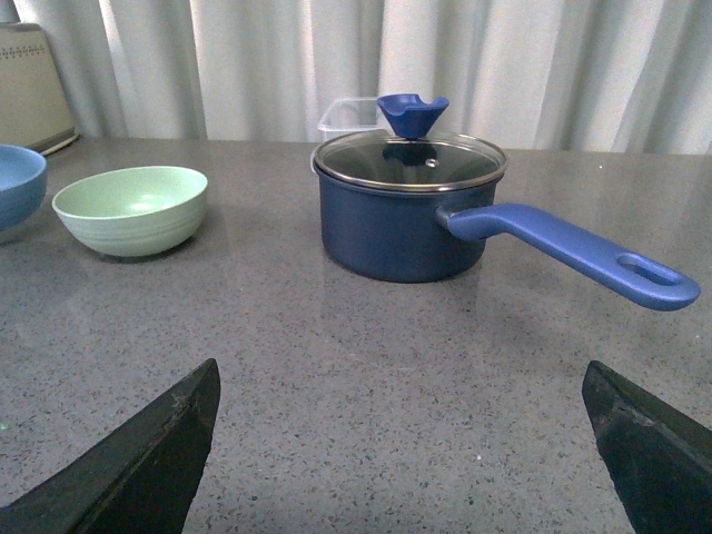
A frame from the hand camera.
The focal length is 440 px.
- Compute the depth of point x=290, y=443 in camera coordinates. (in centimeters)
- 24.4 centimeters
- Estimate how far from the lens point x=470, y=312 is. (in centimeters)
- 35.1 centimeters
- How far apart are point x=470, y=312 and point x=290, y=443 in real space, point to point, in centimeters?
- 17.7 centimeters
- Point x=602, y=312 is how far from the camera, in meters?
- 0.350 meters
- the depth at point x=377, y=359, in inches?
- 11.9 inches
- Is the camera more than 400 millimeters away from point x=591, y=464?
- No
